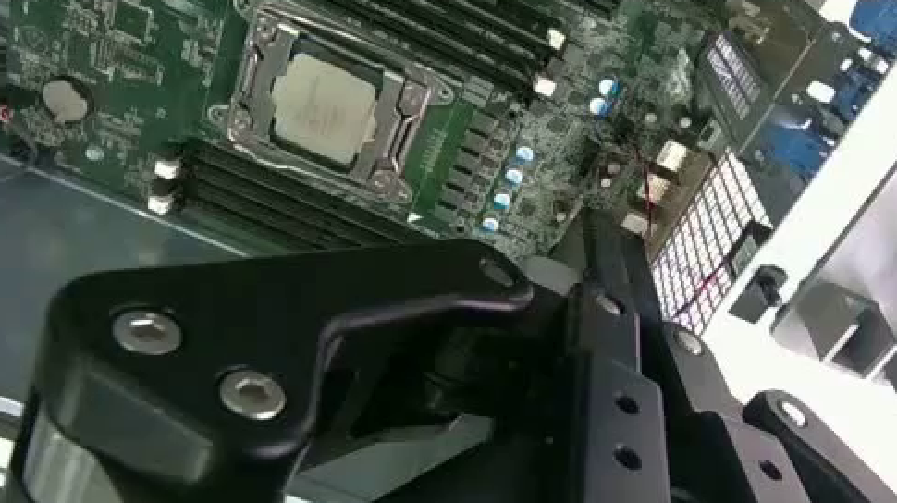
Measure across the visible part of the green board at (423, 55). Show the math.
True span: about 31.3 cm
Endpoints: (12, 55), (696, 55)
Span in pixels = 696 - 12 = 684 px
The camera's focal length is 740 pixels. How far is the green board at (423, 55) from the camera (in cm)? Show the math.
Distance = focal length * true span / span in pixels = 740 * 31.3 / 684 = 33.9 cm
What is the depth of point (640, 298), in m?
0.14
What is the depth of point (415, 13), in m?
0.32
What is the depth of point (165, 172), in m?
0.34
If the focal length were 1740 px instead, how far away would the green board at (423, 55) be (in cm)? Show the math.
Distance = focal length * true span / span in pixels = 1740 * 31.3 / 684 = 79.6 cm
